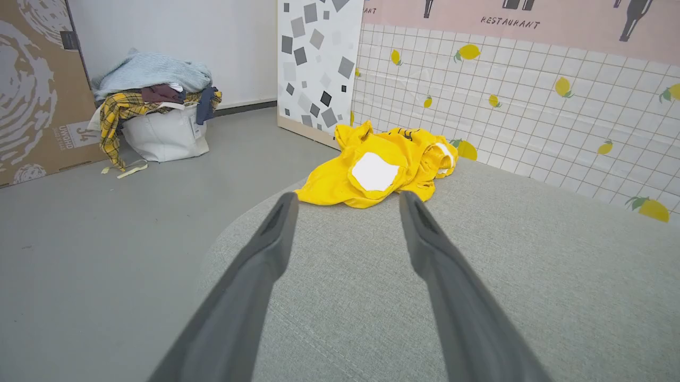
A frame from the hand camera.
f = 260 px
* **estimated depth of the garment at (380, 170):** 385 millimetres
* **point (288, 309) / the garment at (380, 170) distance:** 225 millimetres
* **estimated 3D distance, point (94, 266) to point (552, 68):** 1466 millimetres
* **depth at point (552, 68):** 780 millimetres
